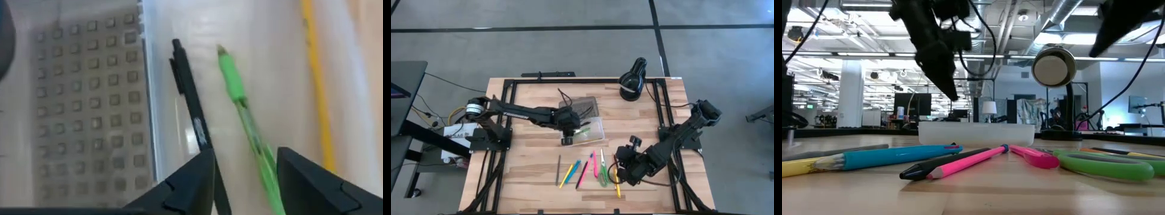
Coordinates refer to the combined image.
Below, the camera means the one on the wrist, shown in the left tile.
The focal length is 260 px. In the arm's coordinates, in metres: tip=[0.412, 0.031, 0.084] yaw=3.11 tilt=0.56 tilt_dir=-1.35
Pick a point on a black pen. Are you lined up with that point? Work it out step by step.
Black pen: pixel (198, 125)
Spot straight below the gripper: (255, 163)
Offset right in the image ≈ -0.040 m
Offset up in the image ≈ 0.027 m
Image right, in the arm's axes = (cos(yaw), sin(yaw)) = (cos(3.11), sin(3.11)) = (-1.000, 0.032)
Image up, in the arm's axes = (-sin(yaw), cos(yaw)) = (-0.032, -1.000)
Move = offset right × image right + offset up × image up = -0.040 × (-1.000, 0.032) + 0.027 × (-0.032, -1.000) = (0.039, -0.028) m
New position = tip + move = (0.412, 0.031) + (0.039, -0.028) = (0.451, 0.003) m
Length of the move = √(0.039² + (-0.028)²) = 0.048 m
Lined up (within 0.02 m)? 0.048 ≥ 0.02, so no
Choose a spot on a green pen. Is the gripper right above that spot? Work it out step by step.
Green pen: pixel (245, 125)
Spot straight below the gripper: (255, 163)
Offset right in the image ≈ -0.007 m
Offset up in the image ≈ 0.026 m
Image right, in the arm's axes = (cos(yaw), sin(yaw)) = (cos(3.11), sin(3.11)) = (-1.000, 0.032)
Image up, in the arm's axes = (-sin(yaw), cos(yaw)) = (-0.032, -1.000)
Move = offset right × image right + offset up × image up = -0.007 × (-1.000, 0.032) + 0.026 × (-0.032, -1.000) = (0.006, -0.026) m
New position = tip + move = (0.412, 0.031) + (0.006, -0.026) = (0.418, 0.005) m
Length of the move = √(0.006² + (-0.026)²) = 0.027 m
Lined up (within 0.02 m)? 0.027 ≥ 0.02, so no
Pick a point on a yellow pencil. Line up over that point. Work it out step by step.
Yellow pencil: pixel (313, 64)
Spot straight below the gripper: (255, 163)
Offset right in the image ≈ 0.044 m
Offset up in the image ≈ 0.069 m
Image right, in the arm's axes = (cos(yaw), sin(yaw)) = (cos(3.11), sin(3.11)) = (-1.000, 0.032)
Image up, in the arm's axes = (-sin(yaw), cos(yaw)) = (-0.032, -1.000)
Move = offset right × image right + offset up × image up = 0.044 × (-1.000, 0.032) + 0.069 × (-0.032, -1.000) = (-0.046, -0.068) m
New position = tip + move = (0.412, 0.031) + (-0.046, -0.068) = (0.366, -0.037) m
Length of the move = √((-0.046)² + (-0.068)²) = 0.082 m
Lined up before moving (within 0.02 m)? 0.082 ≥ 0.02, so no
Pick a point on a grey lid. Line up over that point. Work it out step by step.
Grey lid: pixel (77, 81)
Spot straight below the gripper: (255, 163)
Offset right in the image ≈ -0.146 m
Offset up in the image ≈ 0.068 m
Image right, in the arm's axes = (cos(yaw), sin(yaw)) = (cos(3.11), sin(3.11)) = (-1.000, 0.032)
Image up, in the arm's axes = (-sin(yaw), cos(yaw)) = (-0.032, -1.000)
Move = offset right × image right + offset up × image up = -0.146 × (-1.000, 0.032) + 0.068 × (-0.032, -1.000) = (0.144, -0.073) m
New position = tip + move = (0.412, 0.031) + (0.144, -0.073) = (0.556, -0.042) m
Length of the move = √(0.144² + (-0.073)²) = 0.161 m
Lined up before moving (within 0.02 m)? 0.161 ≥ 0.02, so no
